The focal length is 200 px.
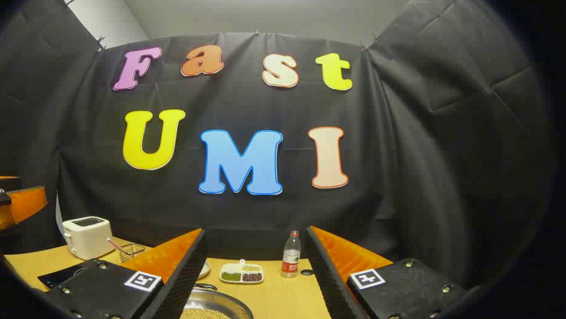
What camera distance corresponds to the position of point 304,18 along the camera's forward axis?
1790 millimetres

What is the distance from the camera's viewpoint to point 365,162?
0.861m

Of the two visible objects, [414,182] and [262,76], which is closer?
[414,182]

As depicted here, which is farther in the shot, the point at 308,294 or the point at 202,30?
the point at 202,30

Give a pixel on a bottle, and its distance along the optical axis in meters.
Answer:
(292,256), 0.609 meters

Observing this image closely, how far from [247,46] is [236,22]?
5.231ft

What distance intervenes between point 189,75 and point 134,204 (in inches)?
30.68

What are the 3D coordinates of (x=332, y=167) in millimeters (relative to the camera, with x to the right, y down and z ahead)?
(220, 41, 841)

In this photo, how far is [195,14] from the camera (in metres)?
1.608

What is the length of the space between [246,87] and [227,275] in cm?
91.1

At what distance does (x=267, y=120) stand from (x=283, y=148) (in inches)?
6.29

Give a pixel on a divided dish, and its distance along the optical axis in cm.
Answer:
(241, 273), 59.3 cm

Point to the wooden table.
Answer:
[288, 310]

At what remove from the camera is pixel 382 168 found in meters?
0.816

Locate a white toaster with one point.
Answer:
[87, 236]

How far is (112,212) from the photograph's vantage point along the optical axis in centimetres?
64.7

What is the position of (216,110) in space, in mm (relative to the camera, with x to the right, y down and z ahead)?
(-298, -251, 820)

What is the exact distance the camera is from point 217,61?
2.869 ft

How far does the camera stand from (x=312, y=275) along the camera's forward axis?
2.028 feet

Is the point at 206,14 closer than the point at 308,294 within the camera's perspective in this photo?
No

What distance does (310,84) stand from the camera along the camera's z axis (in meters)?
0.911
